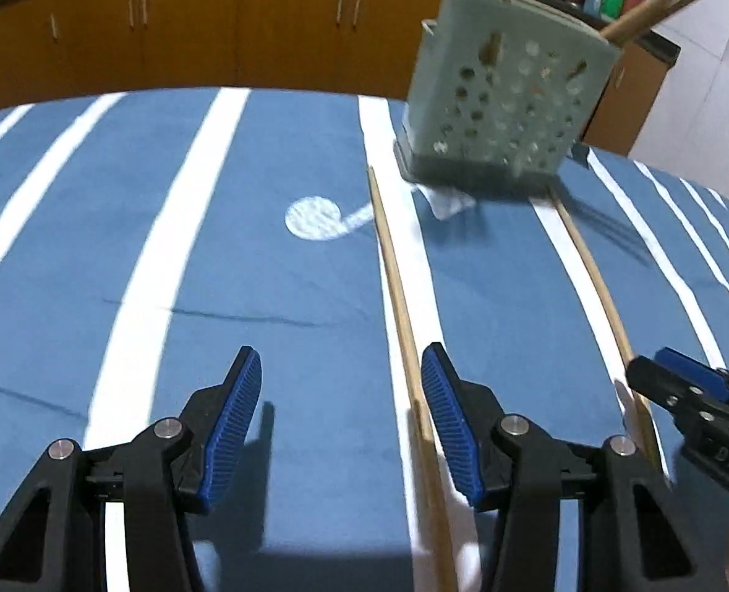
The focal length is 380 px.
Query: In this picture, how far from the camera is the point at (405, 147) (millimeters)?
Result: 266 millimeters
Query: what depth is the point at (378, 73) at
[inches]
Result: 49.6 inches
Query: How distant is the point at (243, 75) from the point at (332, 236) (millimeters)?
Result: 1330 millimeters
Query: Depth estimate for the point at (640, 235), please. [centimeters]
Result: 29.5 centimeters
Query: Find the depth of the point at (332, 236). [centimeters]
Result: 21.8 centimeters
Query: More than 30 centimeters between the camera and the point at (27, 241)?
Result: nope
